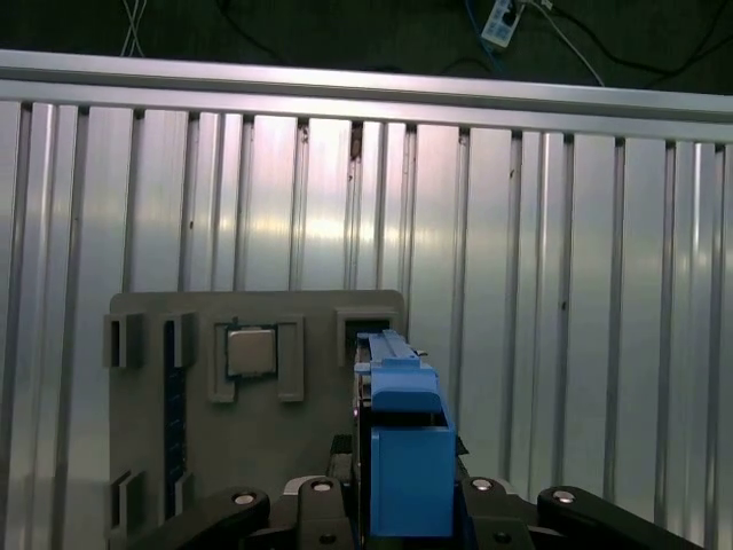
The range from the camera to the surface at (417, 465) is 4.5 inches.
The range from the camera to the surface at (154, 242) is 12.9 inches.
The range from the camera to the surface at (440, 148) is 13.3 inches.
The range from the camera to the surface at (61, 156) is 12.9 inches.
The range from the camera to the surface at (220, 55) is 45.7 inches.
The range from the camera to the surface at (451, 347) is 13.2 inches.
